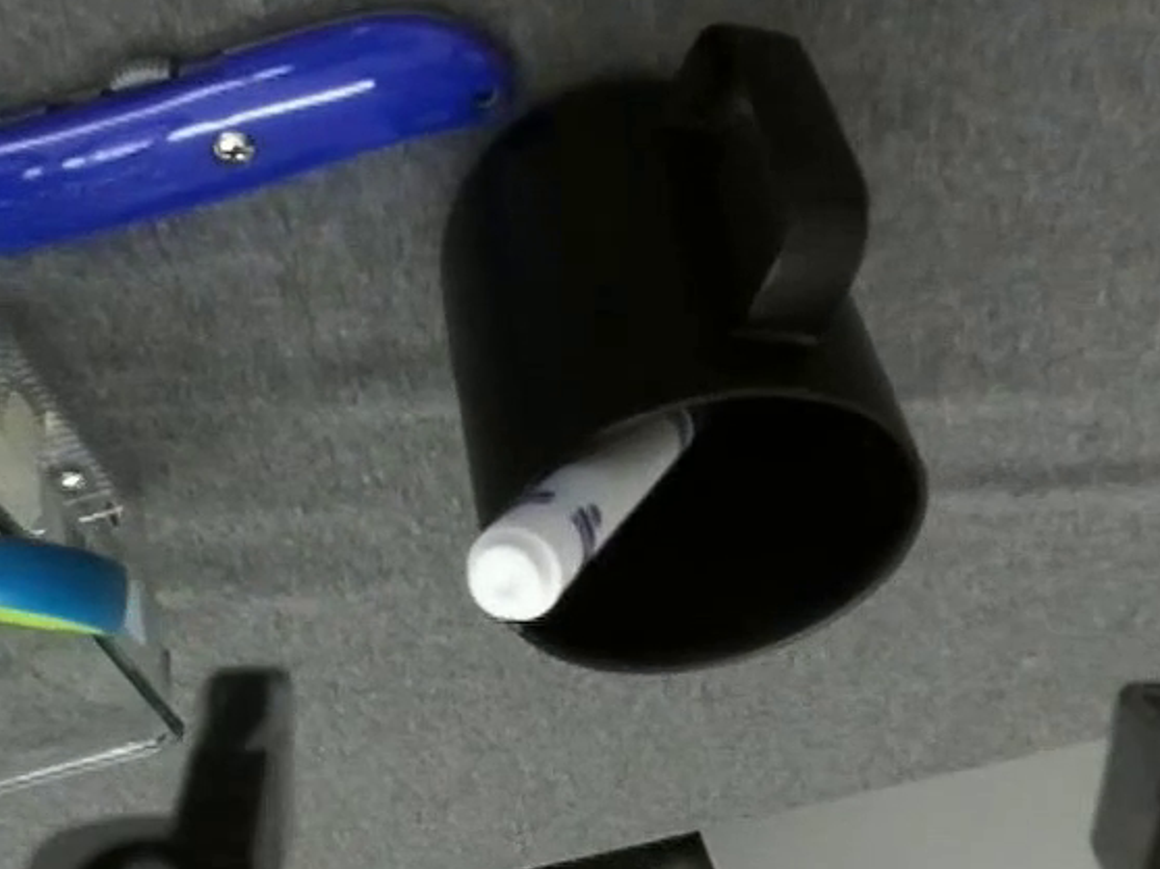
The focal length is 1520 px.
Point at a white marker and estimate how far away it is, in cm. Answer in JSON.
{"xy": [543, 539], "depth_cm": 24.2}
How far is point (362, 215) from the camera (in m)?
0.36
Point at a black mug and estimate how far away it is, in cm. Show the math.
Location: (664, 206)
Opposite edges: (615, 78), (734, 658)
Span in pixels = √((734 - 615)² + (658 - 78)²) = 592 px
Physical span ≈ 12.5 cm
Distance from the camera = focal length × physical span / span in pixels = 1520 × 12.5 / 592 = 32.1 cm
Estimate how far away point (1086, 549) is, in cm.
49.4
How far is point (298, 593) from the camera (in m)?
0.47
